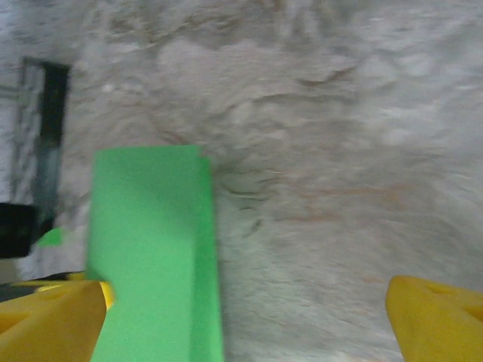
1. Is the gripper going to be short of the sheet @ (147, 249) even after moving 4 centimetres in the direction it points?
Yes
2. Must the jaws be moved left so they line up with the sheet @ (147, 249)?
Yes
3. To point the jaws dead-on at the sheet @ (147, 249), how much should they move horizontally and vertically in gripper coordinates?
6.2 centimetres left, 4.9 centimetres down
